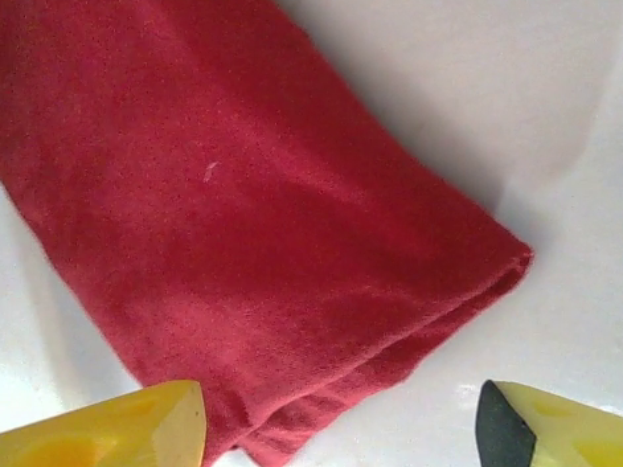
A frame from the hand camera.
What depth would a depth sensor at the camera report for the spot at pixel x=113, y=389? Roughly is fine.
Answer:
About 14 in from the camera.
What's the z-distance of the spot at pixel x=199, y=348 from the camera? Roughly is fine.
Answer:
Roughly 8 in.
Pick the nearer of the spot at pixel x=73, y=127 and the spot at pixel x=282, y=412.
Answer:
The spot at pixel x=282, y=412 is closer to the camera.
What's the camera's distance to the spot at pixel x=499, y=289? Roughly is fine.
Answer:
Depth: 6 in.
